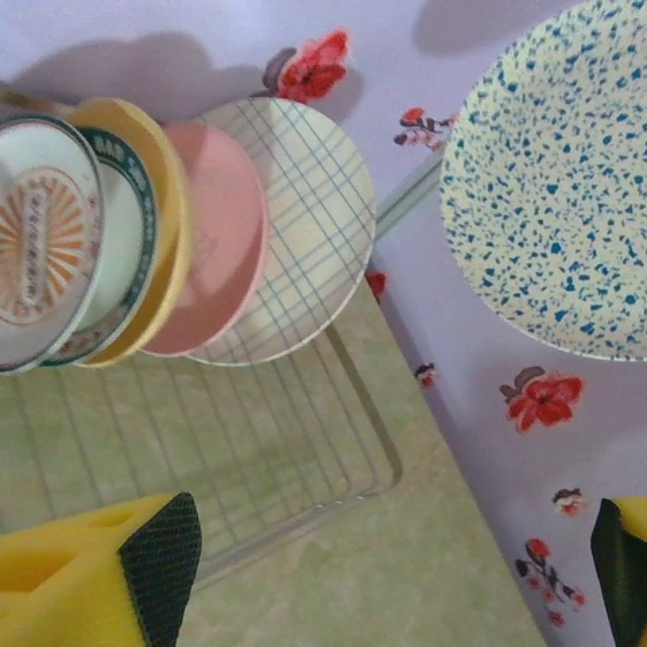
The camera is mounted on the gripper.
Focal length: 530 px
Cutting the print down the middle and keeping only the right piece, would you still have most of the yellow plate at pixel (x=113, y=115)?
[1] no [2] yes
1
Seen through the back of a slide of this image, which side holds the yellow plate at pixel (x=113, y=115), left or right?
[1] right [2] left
1
